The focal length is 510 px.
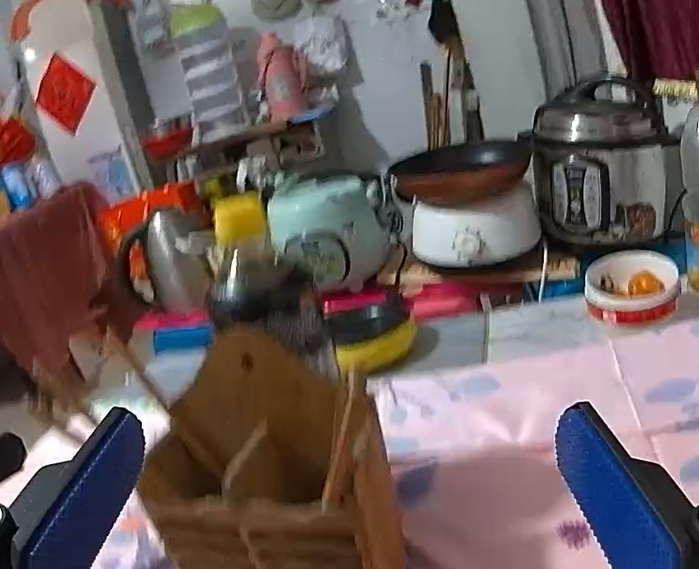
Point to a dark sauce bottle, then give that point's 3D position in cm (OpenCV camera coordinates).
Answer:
[239,267], at (-6.8, -1.0, 30.9)

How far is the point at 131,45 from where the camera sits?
224.4 cm

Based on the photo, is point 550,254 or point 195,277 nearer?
point 550,254

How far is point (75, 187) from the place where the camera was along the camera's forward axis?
1.905 m

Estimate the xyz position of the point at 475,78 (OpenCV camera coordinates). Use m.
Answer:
(0.535, -0.869, 1.977)

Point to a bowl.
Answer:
[631, 288]

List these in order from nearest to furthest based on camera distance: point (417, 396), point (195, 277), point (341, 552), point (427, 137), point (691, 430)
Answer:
point (341, 552)
point (691, 430)
point (417, 396)
point (195, 277)
point (427, 137)

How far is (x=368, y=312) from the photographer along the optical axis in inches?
27.98

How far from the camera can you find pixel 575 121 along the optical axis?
0.744 metres

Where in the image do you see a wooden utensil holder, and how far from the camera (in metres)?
[268, 507], 0.253 metres

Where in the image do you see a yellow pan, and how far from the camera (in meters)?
(375, 325), 0.666 meters

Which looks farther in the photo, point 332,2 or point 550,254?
point 332,2

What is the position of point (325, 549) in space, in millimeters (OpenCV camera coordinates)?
(-13, 145, 252)

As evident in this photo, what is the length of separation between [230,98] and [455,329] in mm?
1706

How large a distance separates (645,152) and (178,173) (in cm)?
188.8

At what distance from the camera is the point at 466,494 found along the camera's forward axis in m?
0.369

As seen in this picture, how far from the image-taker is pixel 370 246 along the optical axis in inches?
34.96

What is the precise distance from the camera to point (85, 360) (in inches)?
74.08

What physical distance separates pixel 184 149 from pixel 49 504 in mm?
2188

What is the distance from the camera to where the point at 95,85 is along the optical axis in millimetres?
2069

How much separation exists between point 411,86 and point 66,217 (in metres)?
1.622
